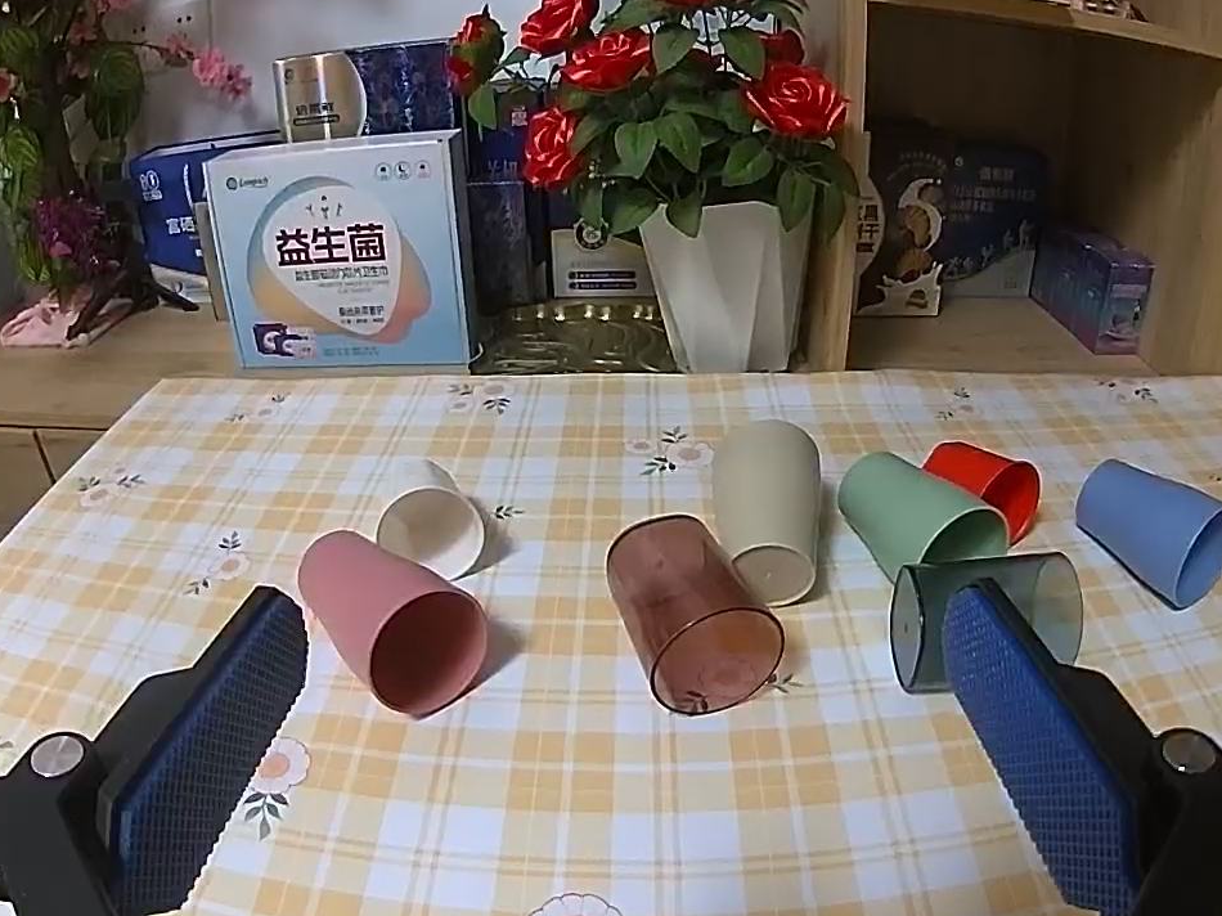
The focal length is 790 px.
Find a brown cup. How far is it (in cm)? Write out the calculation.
Location: (706, 646)
Edges: (631, 638), (748, 588)
Size in pixels = √((748 - 631)² + (638 - 588)²) = 127 px
Actual size ≈ 6.2 cm
Distance = focal length × actual size / size in pixels = 790 × 6.2 / 127 = 38.6 cm
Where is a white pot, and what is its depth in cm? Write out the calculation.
Location: (728, 287)
Edges: (655, 290), (802, 285)
Size in pixels = √((802 - 655)² + (290 - 285)²) = 147 px
Actual size ≈ 13.7 cm
Distance = focal length × actual size / size in pixels = 790 × 13.7 / 147 = 73.6 cm
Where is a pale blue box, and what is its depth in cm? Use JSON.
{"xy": [342, 241], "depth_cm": 76.6}
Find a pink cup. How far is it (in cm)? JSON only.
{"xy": [414, 634], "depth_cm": 39.8}
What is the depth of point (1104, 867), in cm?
5.9
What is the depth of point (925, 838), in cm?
29.1
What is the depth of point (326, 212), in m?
0.754
